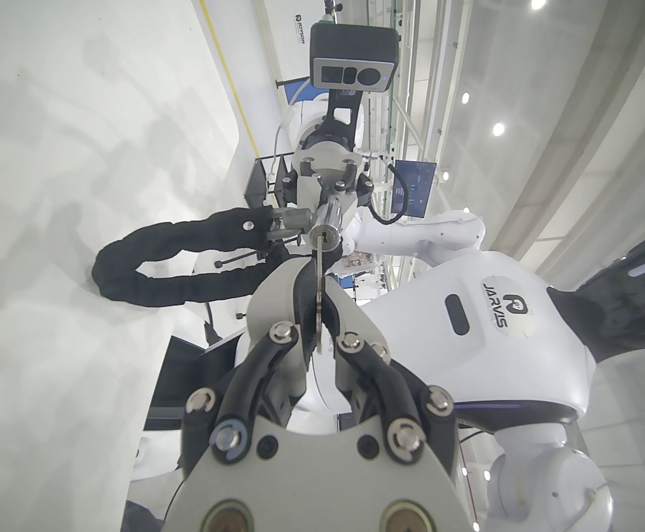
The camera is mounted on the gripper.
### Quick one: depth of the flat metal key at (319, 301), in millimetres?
The flat metal key at (319, 301) sits about 113mm away.

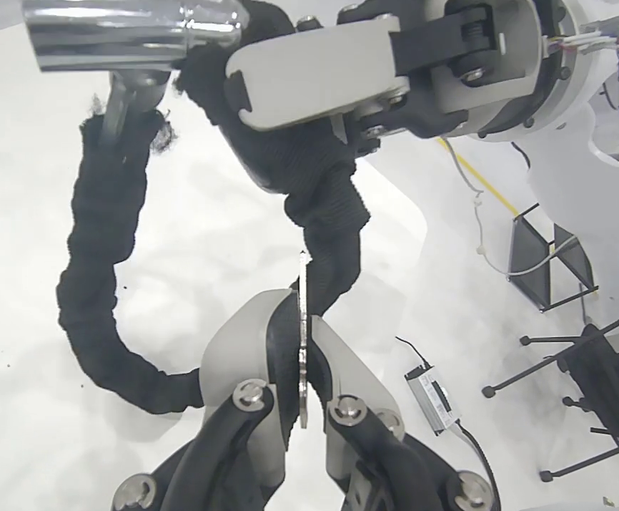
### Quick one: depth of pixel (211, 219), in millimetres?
Pixel (211, 219) sits about 399mm away.

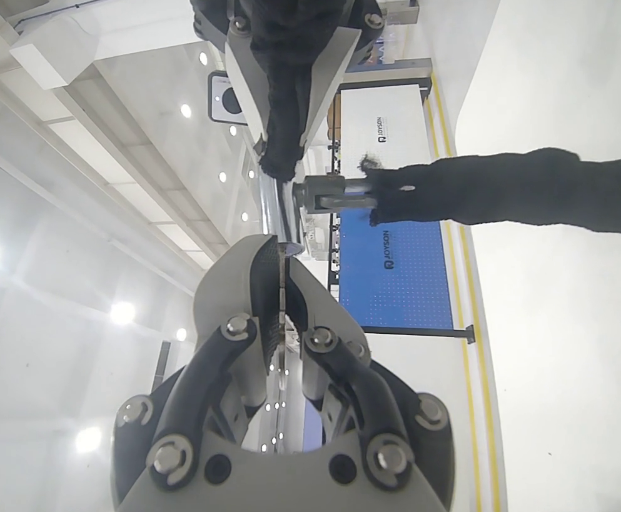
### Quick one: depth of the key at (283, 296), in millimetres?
The key at (283, 296) sits about 114mm away.

